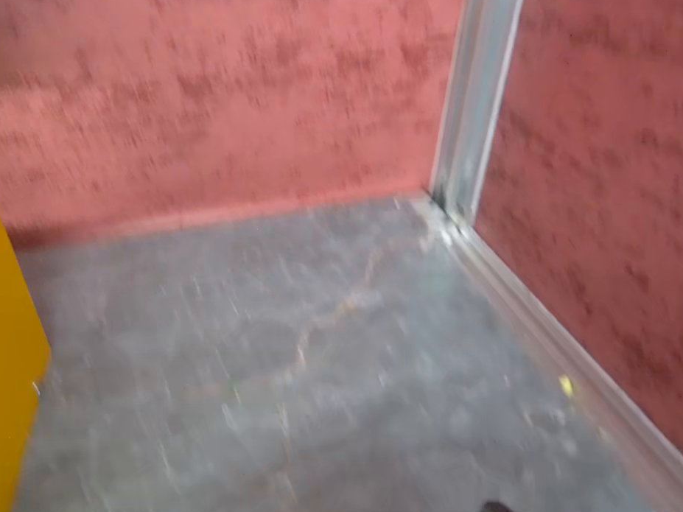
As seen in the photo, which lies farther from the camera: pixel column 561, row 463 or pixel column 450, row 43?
Pixel column 450, row 43
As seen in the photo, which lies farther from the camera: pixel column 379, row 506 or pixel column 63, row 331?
Pixel column 63, row 331
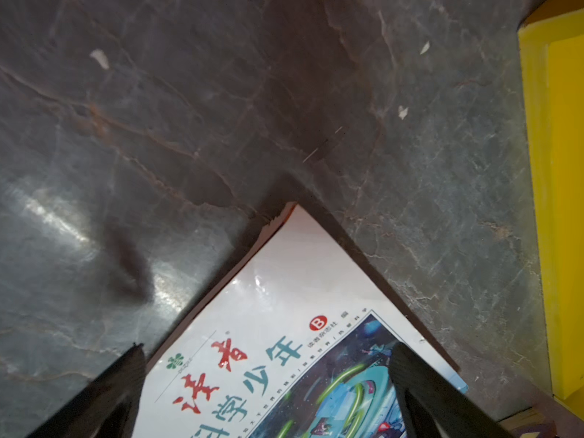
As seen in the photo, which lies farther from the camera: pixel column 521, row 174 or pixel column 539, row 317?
Pixel column 539, row 317
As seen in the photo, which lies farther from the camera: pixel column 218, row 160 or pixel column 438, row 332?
Pixel column 438, row 332
